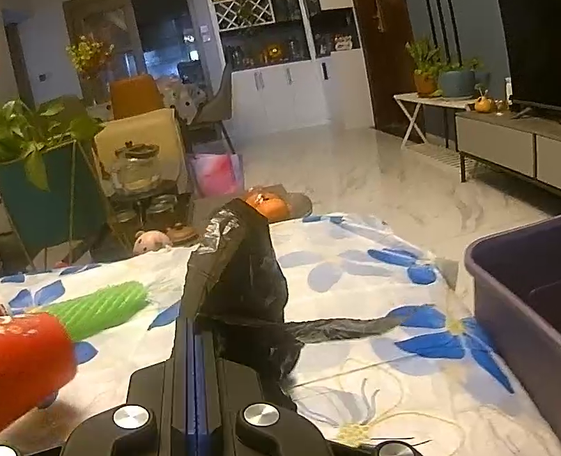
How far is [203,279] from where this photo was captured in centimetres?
13.1

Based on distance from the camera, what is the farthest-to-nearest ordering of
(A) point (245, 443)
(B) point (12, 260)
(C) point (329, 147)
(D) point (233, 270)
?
(C) point (329, 147)
(B) point (12, 260)
(D) point (233, 270)
(A) point (245, 443)

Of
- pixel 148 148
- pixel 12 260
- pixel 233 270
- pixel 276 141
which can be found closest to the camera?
pixel 233 270

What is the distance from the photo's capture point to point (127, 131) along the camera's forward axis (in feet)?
6.638

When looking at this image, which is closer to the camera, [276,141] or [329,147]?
[329,147]

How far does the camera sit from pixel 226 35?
452.2 centimetres

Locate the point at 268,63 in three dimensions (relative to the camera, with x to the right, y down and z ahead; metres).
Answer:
(-0.084, -1.855, 4.673)

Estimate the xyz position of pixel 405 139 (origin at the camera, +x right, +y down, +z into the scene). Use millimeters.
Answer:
(1001, -681, 3272)

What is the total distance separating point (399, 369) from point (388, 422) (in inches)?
1.58

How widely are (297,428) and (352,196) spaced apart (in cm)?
236.1

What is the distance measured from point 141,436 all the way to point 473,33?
2.865 metres

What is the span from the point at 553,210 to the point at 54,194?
197.6cm

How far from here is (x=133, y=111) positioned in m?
2.900

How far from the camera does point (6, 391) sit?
7.00 inches

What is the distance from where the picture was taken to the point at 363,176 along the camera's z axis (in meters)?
2.696

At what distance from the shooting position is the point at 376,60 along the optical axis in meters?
3.962

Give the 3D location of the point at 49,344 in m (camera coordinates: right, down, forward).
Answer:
(-0.130, 0.068, 0.215)

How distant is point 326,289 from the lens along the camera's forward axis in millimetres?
321

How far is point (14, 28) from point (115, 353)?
5.056m

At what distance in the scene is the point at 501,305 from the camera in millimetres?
257

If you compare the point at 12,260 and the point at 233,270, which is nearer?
the point at 233,270

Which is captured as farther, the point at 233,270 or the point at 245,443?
the point at 233,270

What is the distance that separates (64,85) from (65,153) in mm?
4588
